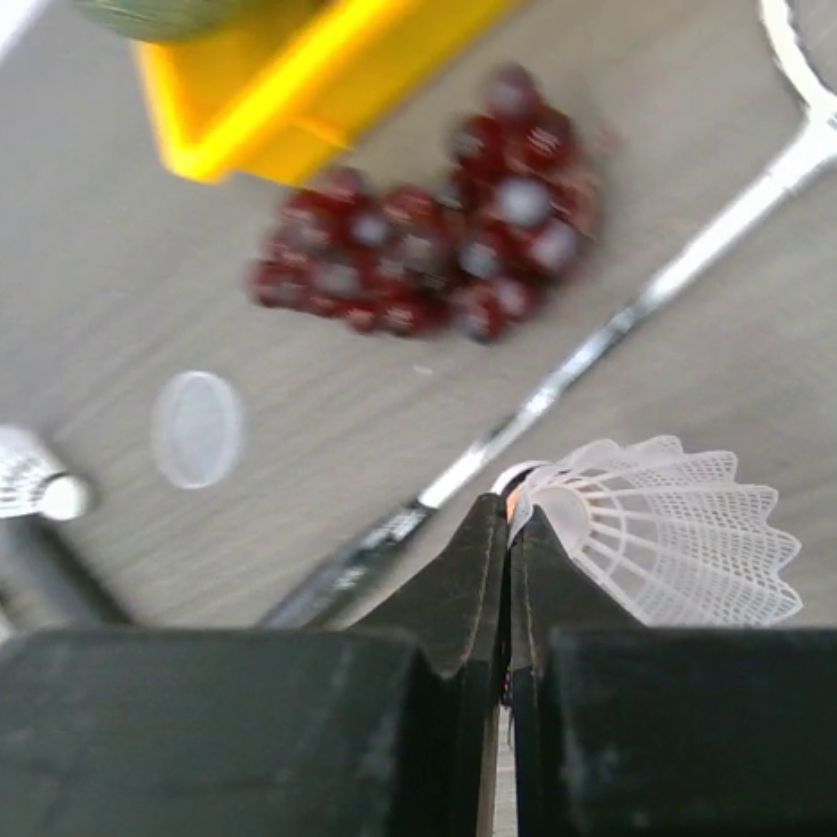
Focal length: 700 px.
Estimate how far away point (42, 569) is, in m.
0.44
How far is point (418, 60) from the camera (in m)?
0.31
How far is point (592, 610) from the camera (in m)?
0.09
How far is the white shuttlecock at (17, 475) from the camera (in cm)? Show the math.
True span ≈ 5.8 cm
Endpoints: (17, 514), (18, 426)
Span in the image = √((18 − 17)² + (514 − 426)²) = 88 px
Depth = focal length × true span ÷ span in the image = 700 × 5.8 ÷ 88 = 46.1 cm
